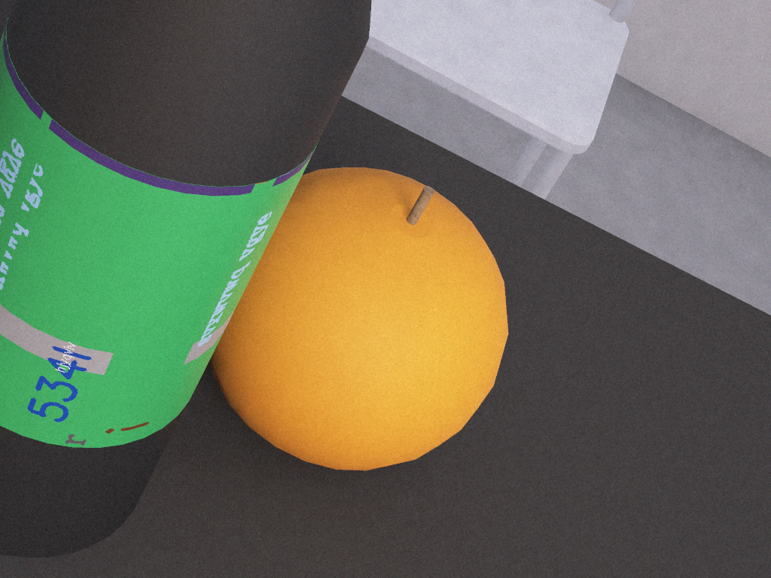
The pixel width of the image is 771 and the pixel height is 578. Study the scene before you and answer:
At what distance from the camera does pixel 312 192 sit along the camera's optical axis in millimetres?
372

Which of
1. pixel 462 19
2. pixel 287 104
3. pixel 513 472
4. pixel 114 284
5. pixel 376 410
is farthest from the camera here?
pixel 462 19

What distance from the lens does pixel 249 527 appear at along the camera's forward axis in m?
0.379

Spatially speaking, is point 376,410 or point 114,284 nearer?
point 114,284

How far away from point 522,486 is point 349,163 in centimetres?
12.0

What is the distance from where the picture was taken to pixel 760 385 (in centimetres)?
49.5

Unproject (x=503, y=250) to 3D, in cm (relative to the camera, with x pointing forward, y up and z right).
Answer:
(48.9, 1.2, 3.6)

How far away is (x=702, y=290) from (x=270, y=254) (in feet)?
0.654

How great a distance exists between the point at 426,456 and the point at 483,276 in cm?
6.5

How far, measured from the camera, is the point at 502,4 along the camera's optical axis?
256.6cm

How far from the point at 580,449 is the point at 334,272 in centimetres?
11.8

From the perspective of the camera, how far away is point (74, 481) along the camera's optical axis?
0.333 m

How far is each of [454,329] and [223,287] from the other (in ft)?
0.247

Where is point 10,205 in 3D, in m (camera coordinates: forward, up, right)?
(0.288, 0.015, -0.067)

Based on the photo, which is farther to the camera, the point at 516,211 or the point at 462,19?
the point at 462,19

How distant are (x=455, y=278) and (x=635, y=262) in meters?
0.159

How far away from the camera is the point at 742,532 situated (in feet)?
1.463

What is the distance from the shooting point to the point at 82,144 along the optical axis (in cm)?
27.2

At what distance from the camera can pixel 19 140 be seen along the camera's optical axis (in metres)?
0.280

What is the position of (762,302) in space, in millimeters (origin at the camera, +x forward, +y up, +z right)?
(3114, -27, 727)

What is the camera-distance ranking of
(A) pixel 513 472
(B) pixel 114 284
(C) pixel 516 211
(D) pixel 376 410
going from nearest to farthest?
(B) pixel 114 284 → (D) pixel 376 410 → (A) pixel 513 472 → (C) pixel 516 211

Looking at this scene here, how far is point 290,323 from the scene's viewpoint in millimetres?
357
